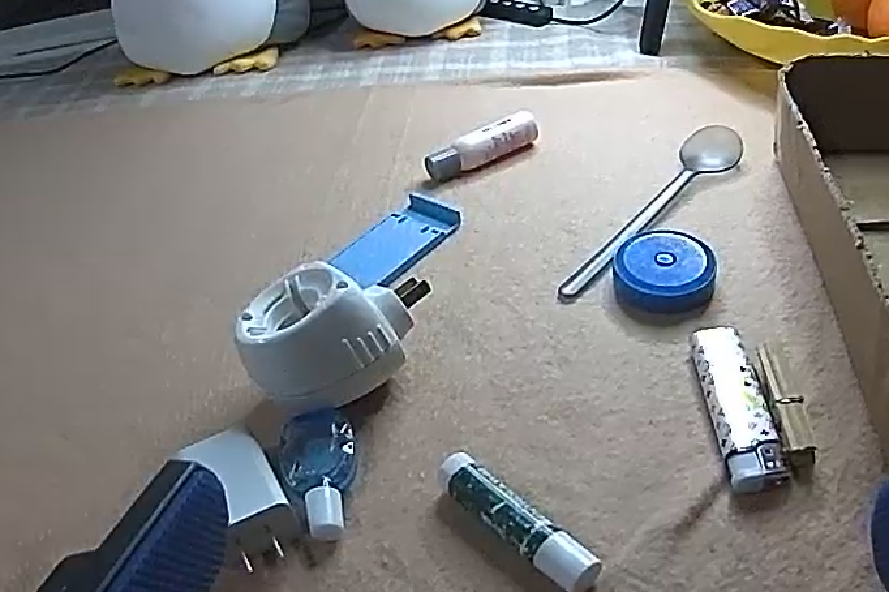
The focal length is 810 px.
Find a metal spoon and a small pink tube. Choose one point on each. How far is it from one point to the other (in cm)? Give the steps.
Metal spoon: at (655, 206), depth ≈ 42.8 cm
Small pink tube: at (479, 144), depth ≈ 46.7 cm
Offset in the image plane ≈ 10.5 cm
Depth offset = 46.7 − 42.8 = 3.9 cm
Straight-line distance = √(offset in the image plane² + depth offset²) = √(10.5² + 3.9²) = 11.2 cm
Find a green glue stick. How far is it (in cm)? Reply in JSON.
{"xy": [518, 522], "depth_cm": 26.5}
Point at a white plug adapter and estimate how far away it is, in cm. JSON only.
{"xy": [250, 487], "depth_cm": 26.8}
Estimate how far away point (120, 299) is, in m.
0.390
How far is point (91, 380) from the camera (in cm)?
34.3
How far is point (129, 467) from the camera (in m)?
0.302
